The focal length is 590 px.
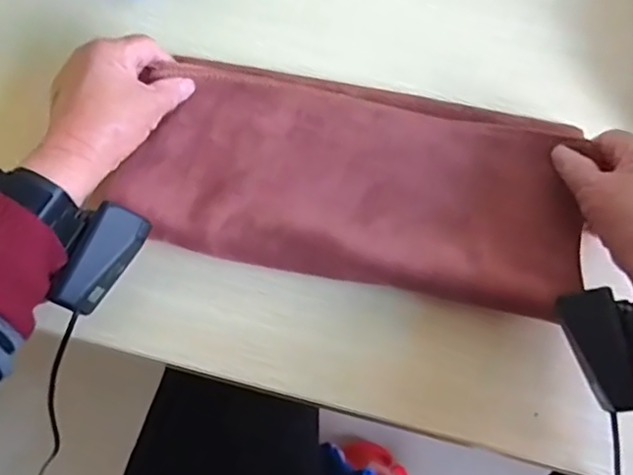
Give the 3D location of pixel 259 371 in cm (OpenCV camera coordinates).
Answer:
(-3.7, 8.8, 38.5)

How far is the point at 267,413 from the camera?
0.54 m

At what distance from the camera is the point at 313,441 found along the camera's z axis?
550mm

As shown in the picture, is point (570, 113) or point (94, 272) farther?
point (570, 113)

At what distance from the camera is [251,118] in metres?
0.45

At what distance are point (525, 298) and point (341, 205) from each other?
0.14m

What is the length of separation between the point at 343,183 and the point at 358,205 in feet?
0.07

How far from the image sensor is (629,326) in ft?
1.07

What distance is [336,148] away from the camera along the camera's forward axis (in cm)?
43.4

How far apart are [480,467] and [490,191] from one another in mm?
730

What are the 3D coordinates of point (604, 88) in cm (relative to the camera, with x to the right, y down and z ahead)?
(23.6, -12.2, 48.1)

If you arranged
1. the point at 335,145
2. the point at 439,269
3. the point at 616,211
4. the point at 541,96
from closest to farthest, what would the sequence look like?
the point at 616,211 → the point at 439,269 → the point at 335,145 → the point at 541,96

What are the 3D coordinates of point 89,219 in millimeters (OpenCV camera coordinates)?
(-139, -11, 364)

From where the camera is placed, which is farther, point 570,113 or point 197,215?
point 570,113

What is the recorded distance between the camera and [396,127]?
1.454ft

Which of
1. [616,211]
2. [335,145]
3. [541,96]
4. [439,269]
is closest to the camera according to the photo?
[616,211]

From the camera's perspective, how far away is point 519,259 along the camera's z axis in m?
0.40

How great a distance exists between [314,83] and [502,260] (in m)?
0.20

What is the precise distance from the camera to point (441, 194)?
1.376 feet

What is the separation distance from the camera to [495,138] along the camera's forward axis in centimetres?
44.1

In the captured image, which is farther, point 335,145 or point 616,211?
point 335,145

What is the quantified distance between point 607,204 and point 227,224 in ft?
0.80

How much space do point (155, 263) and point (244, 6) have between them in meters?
0.25
